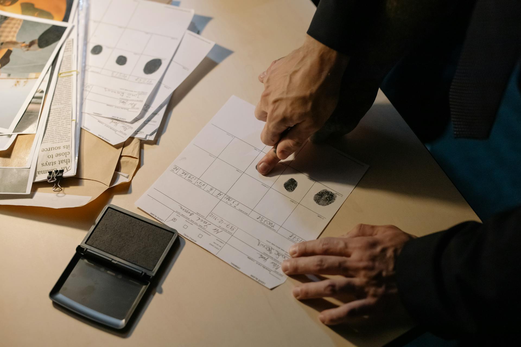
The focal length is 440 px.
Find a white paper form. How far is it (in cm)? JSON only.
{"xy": [249, 196], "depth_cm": 54.1}
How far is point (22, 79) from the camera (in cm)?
63.1
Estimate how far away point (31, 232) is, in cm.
52.3
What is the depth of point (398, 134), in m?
0.593
